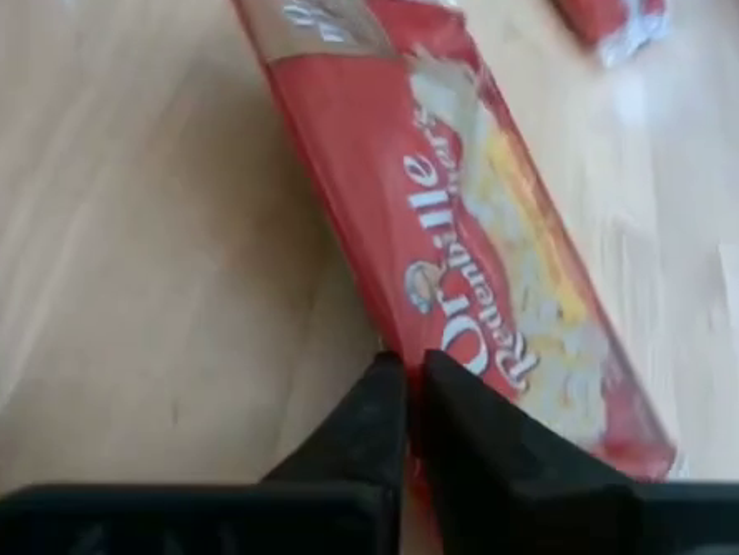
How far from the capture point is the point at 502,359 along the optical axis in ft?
0.389

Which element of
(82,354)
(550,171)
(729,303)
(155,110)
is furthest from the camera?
(729,303)

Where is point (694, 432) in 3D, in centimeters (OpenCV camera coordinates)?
(10.4, 5.0, 17.4)

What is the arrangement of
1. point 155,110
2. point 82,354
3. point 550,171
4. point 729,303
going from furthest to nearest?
point 729,303 > point 550,171 > point 155,110 > point 82,354

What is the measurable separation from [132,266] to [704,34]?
14.11 inches

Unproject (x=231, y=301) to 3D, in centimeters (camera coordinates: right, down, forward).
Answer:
(-2.6, 0.5, 10.0)

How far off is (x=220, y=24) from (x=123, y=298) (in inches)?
2.74

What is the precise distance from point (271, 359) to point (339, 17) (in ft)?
0.249

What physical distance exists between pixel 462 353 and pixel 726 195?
21.4 cm

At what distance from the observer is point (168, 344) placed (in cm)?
9.1

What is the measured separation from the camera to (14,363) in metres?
0.078

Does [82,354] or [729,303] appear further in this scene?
[729,303]

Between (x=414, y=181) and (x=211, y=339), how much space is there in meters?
0.053

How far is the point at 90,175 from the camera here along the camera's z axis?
9.3 cm

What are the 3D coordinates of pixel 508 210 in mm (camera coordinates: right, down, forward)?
(35, -17, 135)

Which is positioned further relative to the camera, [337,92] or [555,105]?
[555,105]

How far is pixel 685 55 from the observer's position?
288 mm

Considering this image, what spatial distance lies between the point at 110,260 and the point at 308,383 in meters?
0.042

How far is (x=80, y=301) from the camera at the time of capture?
86 millimetres

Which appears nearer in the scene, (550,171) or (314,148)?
(314,148)

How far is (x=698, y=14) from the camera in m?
0.325

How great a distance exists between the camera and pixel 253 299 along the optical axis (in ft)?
0.338

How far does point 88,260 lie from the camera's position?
8.8 centimetres
